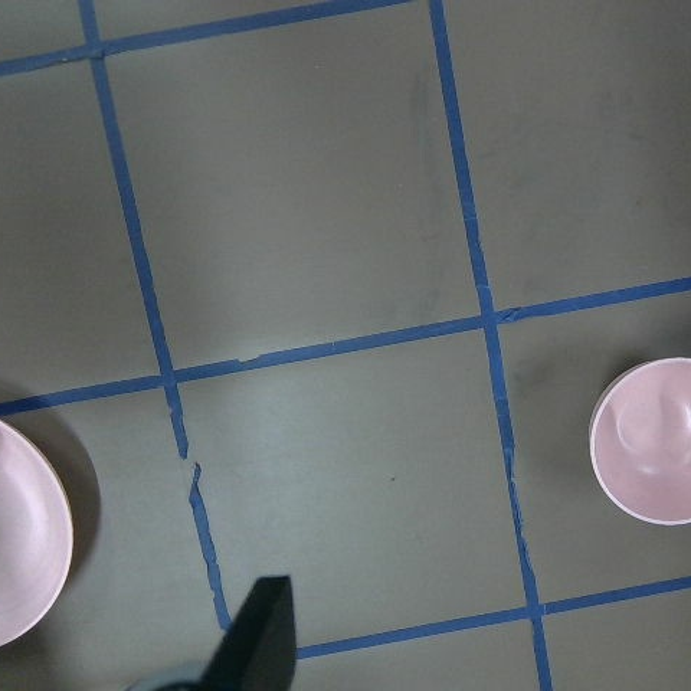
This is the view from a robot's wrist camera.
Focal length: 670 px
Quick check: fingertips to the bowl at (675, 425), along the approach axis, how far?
35.7 cm
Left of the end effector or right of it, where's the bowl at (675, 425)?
right
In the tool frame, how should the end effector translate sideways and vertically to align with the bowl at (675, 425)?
right: 16.5 cm and down: 4.0 cm
